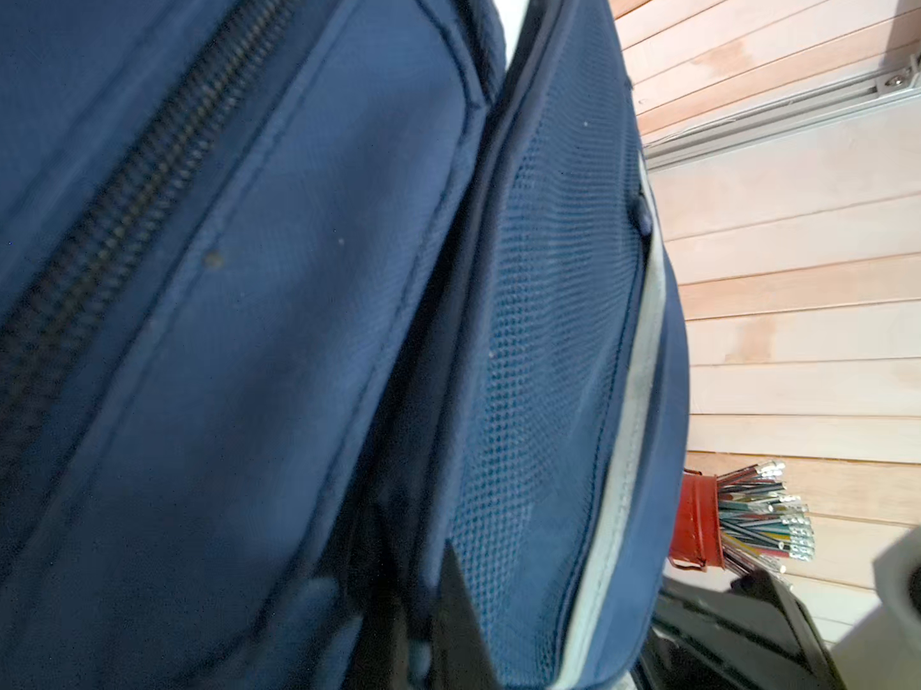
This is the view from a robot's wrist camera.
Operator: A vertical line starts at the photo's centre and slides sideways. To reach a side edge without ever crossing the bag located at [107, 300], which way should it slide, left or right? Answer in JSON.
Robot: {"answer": "right"}
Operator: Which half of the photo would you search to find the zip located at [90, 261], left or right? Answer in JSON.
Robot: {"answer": "left"}
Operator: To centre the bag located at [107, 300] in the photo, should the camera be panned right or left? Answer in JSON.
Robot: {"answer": "left"}
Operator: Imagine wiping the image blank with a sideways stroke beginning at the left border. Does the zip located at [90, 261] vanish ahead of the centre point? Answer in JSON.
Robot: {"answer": "yes"}
